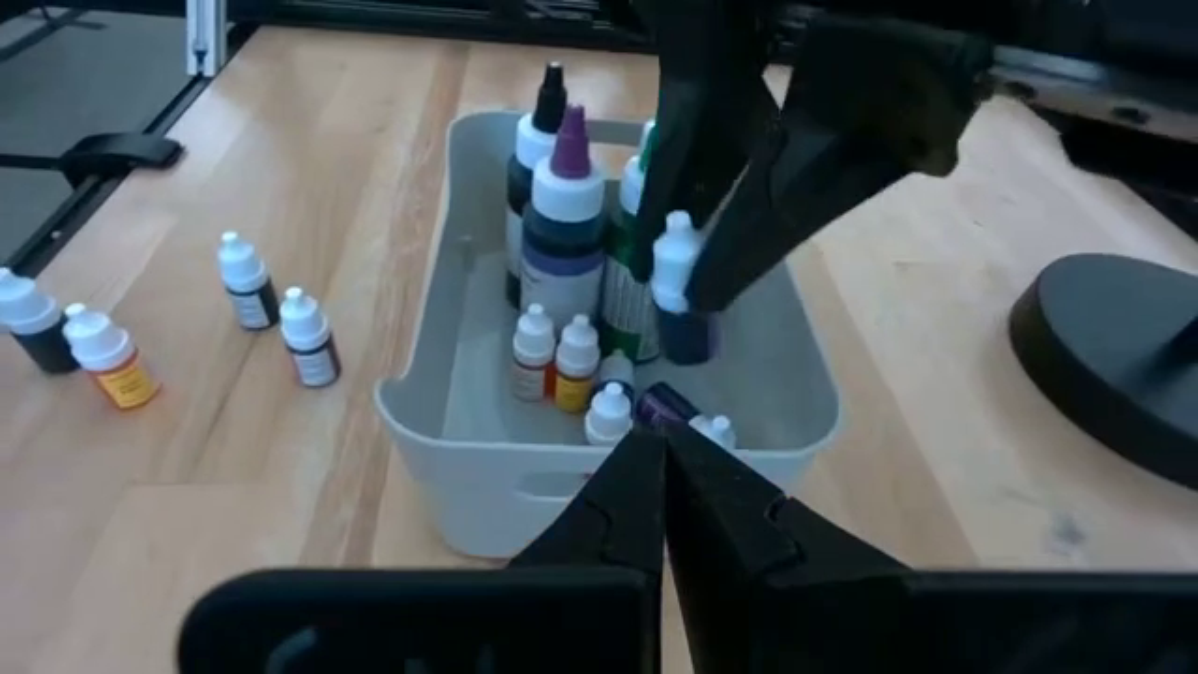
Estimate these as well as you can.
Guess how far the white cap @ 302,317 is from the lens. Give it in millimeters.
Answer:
About 241 millimeters
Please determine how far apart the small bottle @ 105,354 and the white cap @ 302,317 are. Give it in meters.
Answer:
About 0.071 meters
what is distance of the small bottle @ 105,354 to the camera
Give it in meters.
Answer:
About 0.227 meters
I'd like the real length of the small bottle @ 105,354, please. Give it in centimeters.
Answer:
About 4.7 centimeters
